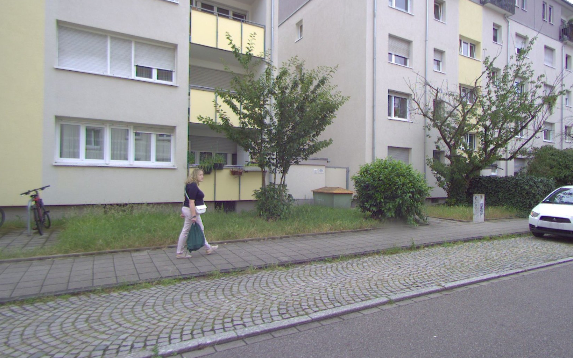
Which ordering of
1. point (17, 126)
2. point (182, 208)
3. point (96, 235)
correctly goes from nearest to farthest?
point (182, 208) < point (96, 235) < point (17, 126)

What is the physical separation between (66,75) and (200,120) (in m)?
4.16

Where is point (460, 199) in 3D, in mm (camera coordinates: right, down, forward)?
(8249, 923, 15927)

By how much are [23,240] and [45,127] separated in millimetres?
4365

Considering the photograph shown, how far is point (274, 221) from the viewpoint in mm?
9978

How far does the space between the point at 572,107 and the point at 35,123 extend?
35.5m

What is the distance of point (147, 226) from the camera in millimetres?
8318

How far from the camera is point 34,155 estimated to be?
34.2ft

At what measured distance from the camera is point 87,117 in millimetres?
11283

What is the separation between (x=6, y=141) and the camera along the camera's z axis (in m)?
10.1

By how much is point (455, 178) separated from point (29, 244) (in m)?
15.7

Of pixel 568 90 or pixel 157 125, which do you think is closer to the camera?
pixel 157 125

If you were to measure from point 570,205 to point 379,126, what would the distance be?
30.2ft

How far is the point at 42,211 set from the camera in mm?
8899

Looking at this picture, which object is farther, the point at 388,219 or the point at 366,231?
the point at 388,219

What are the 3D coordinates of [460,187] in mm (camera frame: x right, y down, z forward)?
(8273, 373, 15973)

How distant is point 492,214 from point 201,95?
12.0 metres

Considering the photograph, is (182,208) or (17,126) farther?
(17,126)

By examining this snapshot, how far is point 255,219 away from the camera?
956cm

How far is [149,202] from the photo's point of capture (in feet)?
39.7

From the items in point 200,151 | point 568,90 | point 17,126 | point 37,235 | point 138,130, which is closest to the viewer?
point 37,235

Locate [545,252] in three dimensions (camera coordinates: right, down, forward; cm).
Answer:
(576, 158, 739)

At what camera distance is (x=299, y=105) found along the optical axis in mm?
10439
